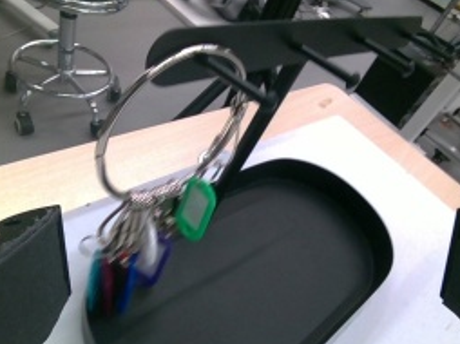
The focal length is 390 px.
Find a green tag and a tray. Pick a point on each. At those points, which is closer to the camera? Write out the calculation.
Green tag: at (194, 209), depth ≈ 22.5 cm
Tray: at (261, 286), depth ≈ 32.1 cm
Compare the depths: 22.5 < 32.1
Closer to the camera: green tag
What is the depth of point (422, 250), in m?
0.424
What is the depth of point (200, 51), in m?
0.156
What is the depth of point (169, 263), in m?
0.306
